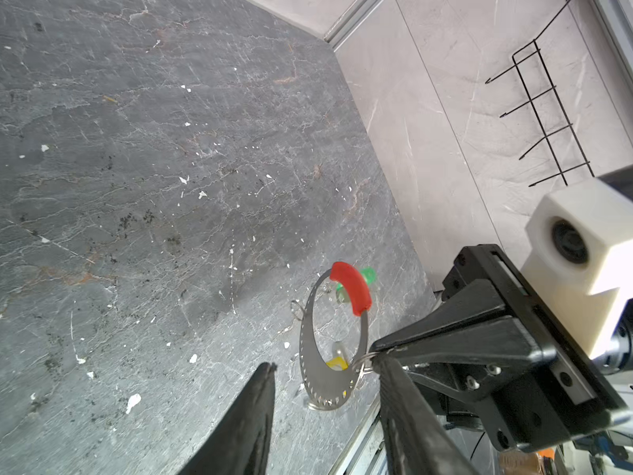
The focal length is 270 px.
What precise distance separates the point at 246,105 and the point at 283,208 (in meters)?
0.164

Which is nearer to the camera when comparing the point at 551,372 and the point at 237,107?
the point at 551,372

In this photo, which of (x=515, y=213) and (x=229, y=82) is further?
(x=515, y=213)

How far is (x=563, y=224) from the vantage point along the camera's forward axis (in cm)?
10.6

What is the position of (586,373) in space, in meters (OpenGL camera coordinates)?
(0.132, -0.062, -0.126)

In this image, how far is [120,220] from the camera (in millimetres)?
262

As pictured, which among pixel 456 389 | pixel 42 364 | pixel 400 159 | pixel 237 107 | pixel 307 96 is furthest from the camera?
pixel 400 159

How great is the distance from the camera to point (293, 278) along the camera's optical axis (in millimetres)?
383

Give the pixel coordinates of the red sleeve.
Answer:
[349, 287]

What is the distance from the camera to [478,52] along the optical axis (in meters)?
0.551

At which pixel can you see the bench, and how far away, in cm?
(114, 206), 26.2 cm

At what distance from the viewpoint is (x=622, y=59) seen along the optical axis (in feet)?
1.354

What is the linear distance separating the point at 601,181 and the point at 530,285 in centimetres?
7.9

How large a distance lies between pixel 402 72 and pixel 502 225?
1.422 feet

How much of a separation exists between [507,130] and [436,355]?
613 millimetres

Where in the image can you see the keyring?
[308,353]

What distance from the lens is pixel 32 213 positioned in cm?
22.3

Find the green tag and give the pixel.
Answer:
(369, 274)

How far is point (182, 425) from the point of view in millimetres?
251

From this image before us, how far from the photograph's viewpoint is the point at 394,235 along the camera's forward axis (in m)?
0.632

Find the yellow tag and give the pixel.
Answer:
[336, 365]

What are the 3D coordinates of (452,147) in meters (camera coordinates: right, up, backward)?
(0.336, 0.209, -0.630)
